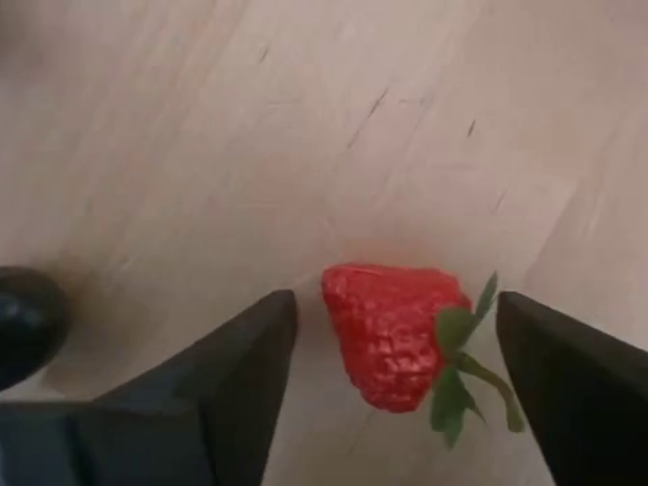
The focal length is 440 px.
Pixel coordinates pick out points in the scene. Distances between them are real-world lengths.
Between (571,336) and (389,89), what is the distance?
0.065 metres

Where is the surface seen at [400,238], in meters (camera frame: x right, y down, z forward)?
(0.019, -0.001, 0.107)

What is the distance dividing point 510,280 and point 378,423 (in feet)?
0.169

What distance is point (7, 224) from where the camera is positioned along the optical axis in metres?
0.093

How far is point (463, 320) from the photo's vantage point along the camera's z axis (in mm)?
87

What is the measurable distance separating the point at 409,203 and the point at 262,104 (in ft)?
0.135

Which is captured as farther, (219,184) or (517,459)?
(517,459)

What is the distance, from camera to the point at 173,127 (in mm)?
95

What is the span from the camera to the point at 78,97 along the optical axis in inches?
3.61

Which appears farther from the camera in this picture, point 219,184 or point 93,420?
point 219,184

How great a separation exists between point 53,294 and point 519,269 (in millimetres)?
110

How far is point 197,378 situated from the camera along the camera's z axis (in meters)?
0.064

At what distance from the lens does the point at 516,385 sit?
0.083 m

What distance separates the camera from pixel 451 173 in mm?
106

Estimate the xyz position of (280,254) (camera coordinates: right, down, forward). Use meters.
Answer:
(-0.010, 0.003, 0.103)

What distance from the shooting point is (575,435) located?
2.49 inches

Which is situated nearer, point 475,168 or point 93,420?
point 93,420
